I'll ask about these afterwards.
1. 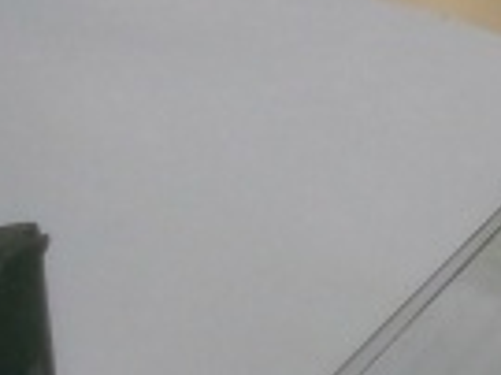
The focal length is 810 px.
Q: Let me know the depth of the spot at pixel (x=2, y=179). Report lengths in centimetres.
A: 35 centimetres.
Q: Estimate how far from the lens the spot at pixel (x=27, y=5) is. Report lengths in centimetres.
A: 49 centimetres.
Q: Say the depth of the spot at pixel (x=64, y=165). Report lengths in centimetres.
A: 36 centimetres.
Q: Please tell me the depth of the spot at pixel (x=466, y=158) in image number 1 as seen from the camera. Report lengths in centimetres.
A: 34 centimetres.
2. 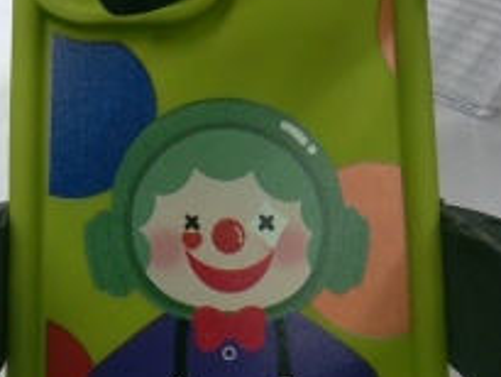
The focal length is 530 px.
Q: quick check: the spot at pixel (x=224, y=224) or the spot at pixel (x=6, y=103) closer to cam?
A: The spot at pixel (x=224, y=224).
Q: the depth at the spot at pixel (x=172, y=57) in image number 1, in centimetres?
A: 43 centimetres.
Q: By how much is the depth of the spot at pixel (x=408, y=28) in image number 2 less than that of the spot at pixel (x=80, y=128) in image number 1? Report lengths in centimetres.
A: 29 centimetres.
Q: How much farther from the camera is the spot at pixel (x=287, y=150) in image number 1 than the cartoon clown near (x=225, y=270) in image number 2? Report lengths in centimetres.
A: 27 centimetres.
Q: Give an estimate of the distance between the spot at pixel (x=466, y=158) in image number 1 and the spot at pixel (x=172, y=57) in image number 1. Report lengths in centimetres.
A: 17 centimetres.
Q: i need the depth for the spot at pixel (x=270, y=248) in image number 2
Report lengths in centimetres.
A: 9 centimetres.
